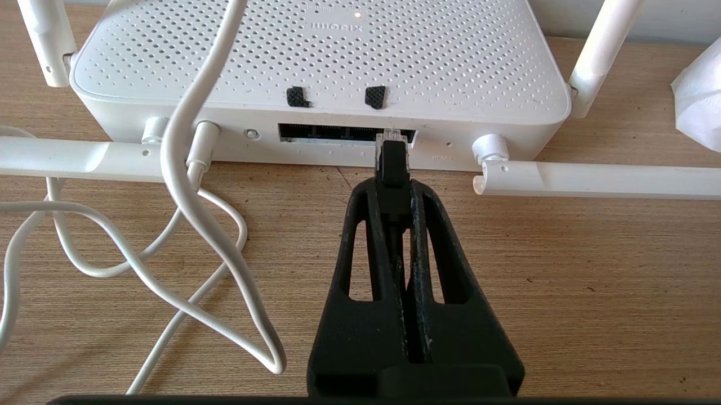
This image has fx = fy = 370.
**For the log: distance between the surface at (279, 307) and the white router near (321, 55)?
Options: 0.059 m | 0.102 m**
0.102 m

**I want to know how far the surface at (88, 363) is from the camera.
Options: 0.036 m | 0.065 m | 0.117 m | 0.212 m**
0.117 m

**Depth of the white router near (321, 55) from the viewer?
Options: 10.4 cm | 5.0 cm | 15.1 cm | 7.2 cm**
15.1 cm

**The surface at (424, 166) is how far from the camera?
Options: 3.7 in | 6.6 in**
6.6 in

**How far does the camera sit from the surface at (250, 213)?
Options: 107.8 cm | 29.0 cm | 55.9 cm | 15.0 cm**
15.0 cm

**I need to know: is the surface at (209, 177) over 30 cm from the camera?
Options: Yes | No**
No

